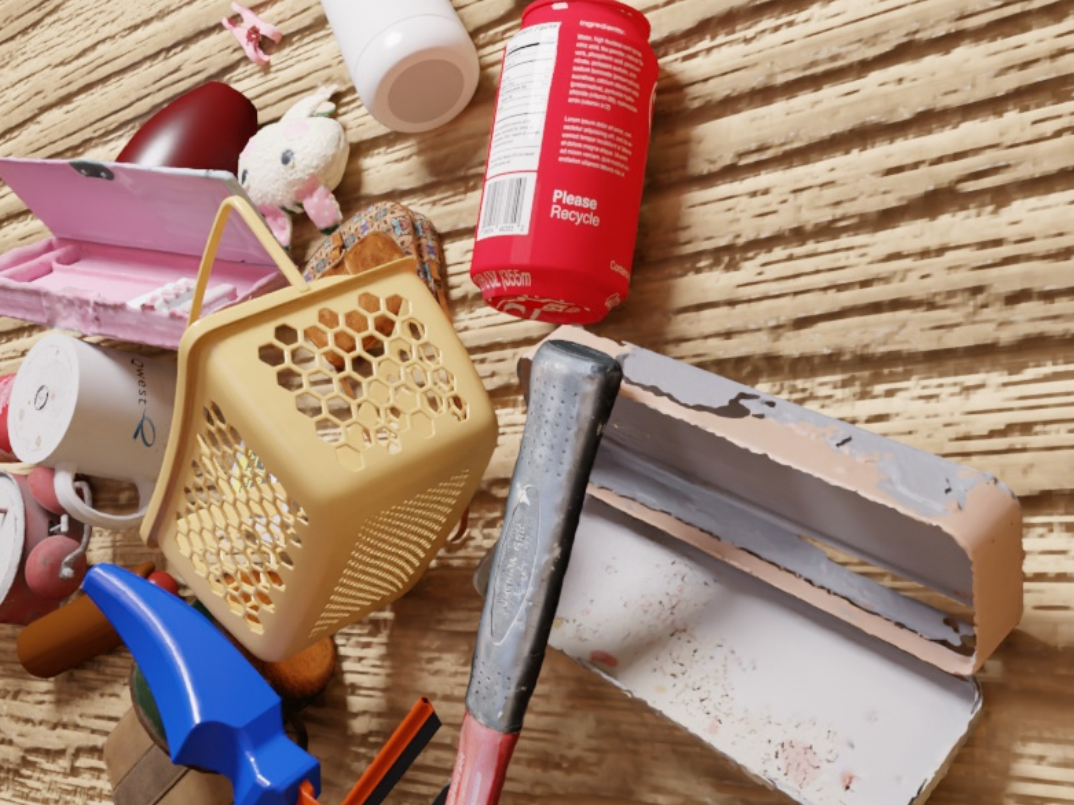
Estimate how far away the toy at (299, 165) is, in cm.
77.9
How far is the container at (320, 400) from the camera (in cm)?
61.1
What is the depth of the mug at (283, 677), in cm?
67.6
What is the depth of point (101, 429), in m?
0.768
